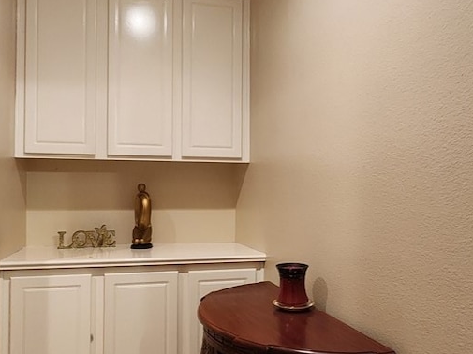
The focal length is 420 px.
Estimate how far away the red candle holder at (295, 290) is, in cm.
146.3
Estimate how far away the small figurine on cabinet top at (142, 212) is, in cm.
242.4
